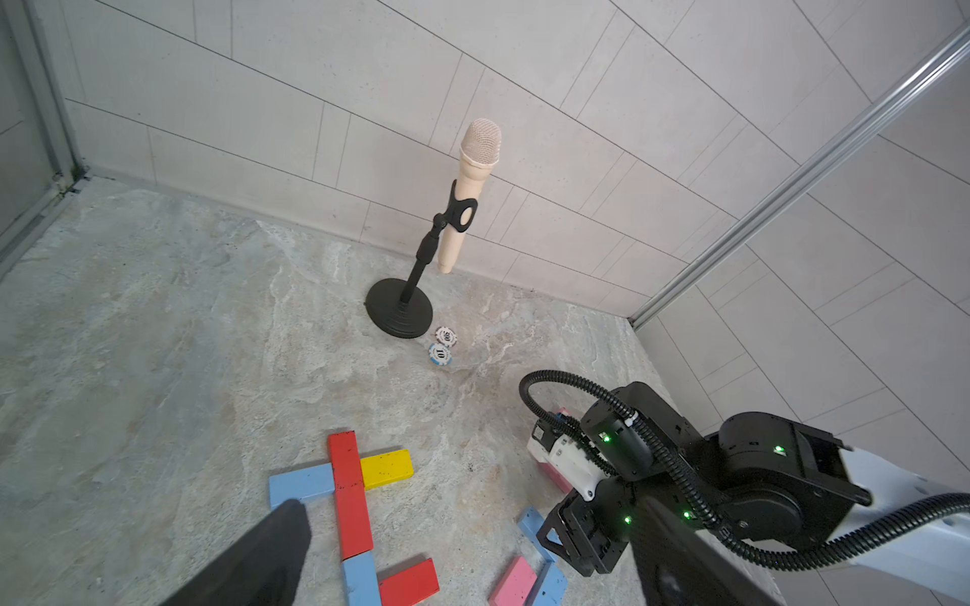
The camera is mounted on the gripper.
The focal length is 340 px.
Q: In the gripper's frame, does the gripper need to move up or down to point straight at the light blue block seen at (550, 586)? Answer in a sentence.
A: In the gripper frame, pointing straight at the light blue block seen at (550, 586) requires the gripper to move down.
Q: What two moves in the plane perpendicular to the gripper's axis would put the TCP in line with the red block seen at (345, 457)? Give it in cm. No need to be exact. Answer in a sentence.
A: In gripper coordinates, pointing the fingers straight at the red block seen at (345, 457) calls for a shift of 14 centimetres to the left and 22 centimetres down.
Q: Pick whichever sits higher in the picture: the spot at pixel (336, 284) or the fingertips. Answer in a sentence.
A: In the picture, the spot at pixel (336, 284) appears higher than the fingertips.
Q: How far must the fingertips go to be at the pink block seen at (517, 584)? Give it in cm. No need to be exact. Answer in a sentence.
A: The gap from the gripper tips to the pink block seen at (517, 584) is around 38 centimetres.
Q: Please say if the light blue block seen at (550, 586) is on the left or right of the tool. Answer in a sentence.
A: The light blue block seen at (550, 586) lies to the gripper's right.
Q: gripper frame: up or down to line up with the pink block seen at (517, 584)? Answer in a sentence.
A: For pointing at the pink block seen at (517, 584), the required vertical shift in the gripper's frame is down.
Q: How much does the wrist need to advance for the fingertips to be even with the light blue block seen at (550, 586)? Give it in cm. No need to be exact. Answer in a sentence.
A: The approach-axis offset between the TCP and the light blue block seen at (550, 586) is 17 centimetres.
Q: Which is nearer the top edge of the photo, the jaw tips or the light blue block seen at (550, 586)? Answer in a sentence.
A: The jaw tips are closer to the top edge than the light blue block seen at (550, 586).
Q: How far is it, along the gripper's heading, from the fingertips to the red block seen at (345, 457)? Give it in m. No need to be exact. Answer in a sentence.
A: The red block seen at (345, 457) lies ahead of the gripper tips, along the gripper axis, by 0.21 metres.
